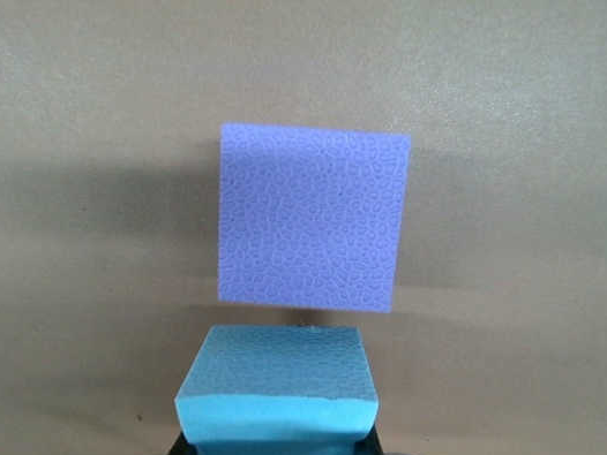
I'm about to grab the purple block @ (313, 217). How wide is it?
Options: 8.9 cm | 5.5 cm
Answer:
5.5 cm
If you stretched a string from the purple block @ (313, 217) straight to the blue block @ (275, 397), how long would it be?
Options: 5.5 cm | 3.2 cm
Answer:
5.5 cm
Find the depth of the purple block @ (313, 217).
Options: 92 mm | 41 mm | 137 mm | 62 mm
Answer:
137 mm
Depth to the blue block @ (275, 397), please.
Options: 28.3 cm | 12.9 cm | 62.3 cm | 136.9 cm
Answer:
12.9 cm
